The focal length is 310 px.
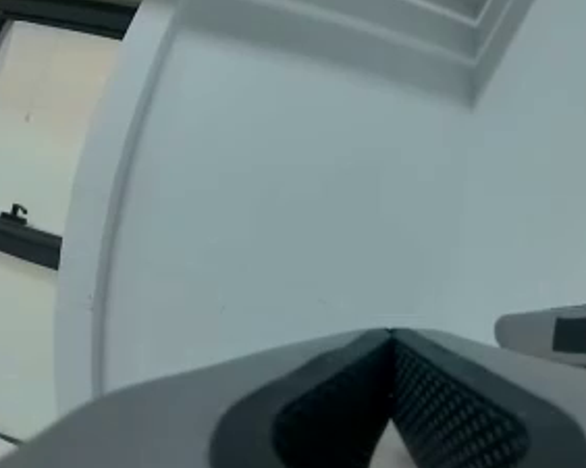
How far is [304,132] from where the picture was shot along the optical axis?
79.3cm

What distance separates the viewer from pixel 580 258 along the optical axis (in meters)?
0.426

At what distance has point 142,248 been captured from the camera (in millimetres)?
766

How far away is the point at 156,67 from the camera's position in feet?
2.449

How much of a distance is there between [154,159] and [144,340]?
16.97 inches

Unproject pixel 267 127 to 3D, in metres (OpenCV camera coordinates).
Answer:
(-0.074, -0.267, 0.786)

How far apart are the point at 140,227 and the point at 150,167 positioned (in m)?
0.145

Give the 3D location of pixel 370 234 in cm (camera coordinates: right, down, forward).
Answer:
(20.2, 0.3, 81.0)

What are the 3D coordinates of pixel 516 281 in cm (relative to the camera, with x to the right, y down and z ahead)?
(49.5, 12.9, 59.7)

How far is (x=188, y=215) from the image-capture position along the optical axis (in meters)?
0.773

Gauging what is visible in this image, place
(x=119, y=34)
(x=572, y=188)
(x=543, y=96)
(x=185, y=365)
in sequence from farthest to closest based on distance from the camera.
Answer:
(x=119, y=34)
(x=185, y=365)
(x=543, y=96)
(x=572, y=188)

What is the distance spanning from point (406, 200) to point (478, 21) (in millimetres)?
730

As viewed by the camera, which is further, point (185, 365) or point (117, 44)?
point (117, 44)

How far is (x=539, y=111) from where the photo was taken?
1.773 feet

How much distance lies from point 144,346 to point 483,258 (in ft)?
2.883

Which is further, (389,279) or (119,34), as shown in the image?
(119,34)

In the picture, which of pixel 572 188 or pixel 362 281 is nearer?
pixel 572 188

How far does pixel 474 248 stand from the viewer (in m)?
0.769

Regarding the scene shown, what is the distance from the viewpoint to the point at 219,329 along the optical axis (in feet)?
2.560

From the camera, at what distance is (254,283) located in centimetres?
78.7

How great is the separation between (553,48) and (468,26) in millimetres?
474

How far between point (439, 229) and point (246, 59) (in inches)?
28.42

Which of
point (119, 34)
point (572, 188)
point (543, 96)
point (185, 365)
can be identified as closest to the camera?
point (572, 188)
